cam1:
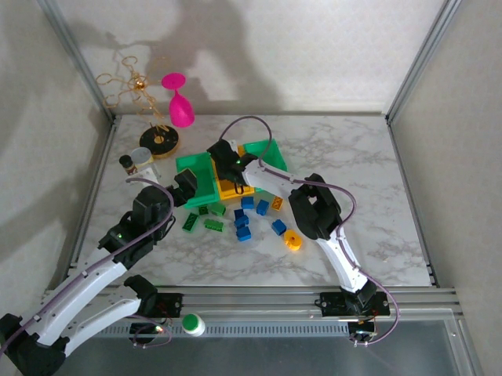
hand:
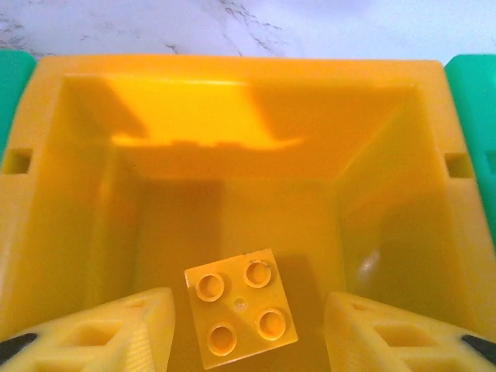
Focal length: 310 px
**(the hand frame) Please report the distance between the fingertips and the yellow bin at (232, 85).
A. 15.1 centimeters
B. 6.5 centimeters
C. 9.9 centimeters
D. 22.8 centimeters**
B

